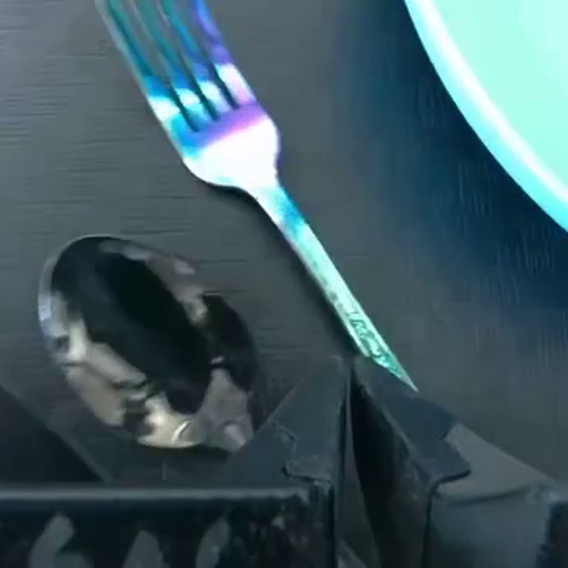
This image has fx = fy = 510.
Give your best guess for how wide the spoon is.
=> The physical width of the spoon comes out to 5.0 cm.
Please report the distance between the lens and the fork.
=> The fork sits 13.2 cm from the camera.
